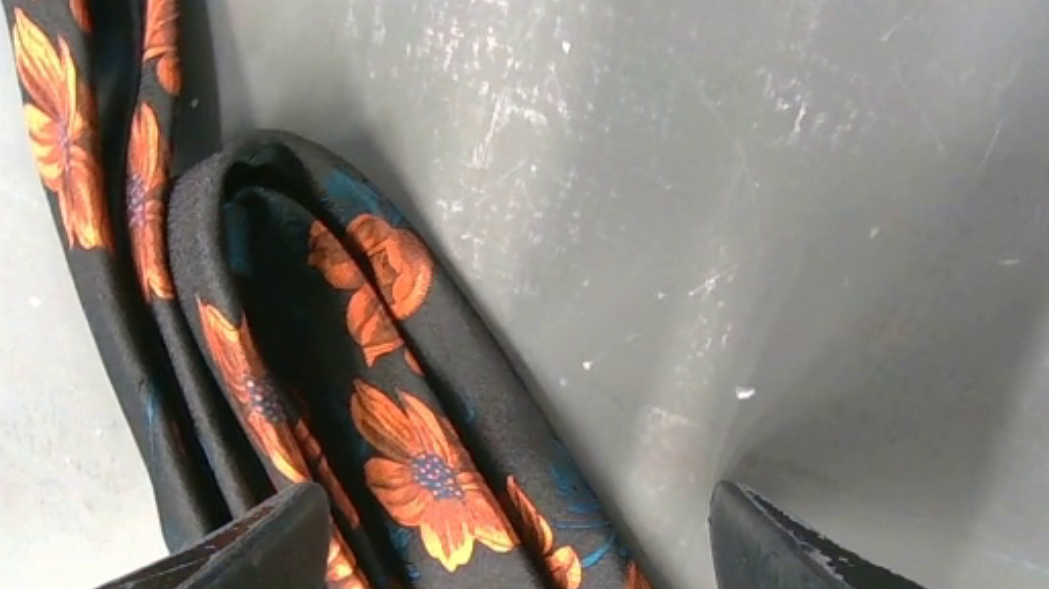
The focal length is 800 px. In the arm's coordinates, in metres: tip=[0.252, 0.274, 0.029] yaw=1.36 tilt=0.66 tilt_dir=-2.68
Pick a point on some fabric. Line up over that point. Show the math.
Fabric: pixel (287, 338)
Going straight down, the gripper lands at: (547, 472)
Gap right in the picture ≈ -0.057 m
Gap up in the picture ≈ 0.022 m
Picture right, in the arm's axes = (cos(yaw), sin(yaw)) = (cos(1.36), sin(1.36)) = (0.209, 0.978)
Picture up, in the arm's axes = (-sin(yaw), cos(yaw)) = (-0.978, 0.209)
Move = gap right * picture right + gap up * picture up = -0.057 * (0.209, 0.978) + 0.022 * (-0.978, 0.209) = (-0.033, -0.051) m
Goal = tip + move = (0.252, 0.274) + (-0.033, -0.051) = (0.219, 0.223) m
Length of the move = sqrt((-0.033)^2 + (-0.051)^2) = 0.061 m
Lined up before moving (within 0.02 m)? 0.061 >= 0.02, so no
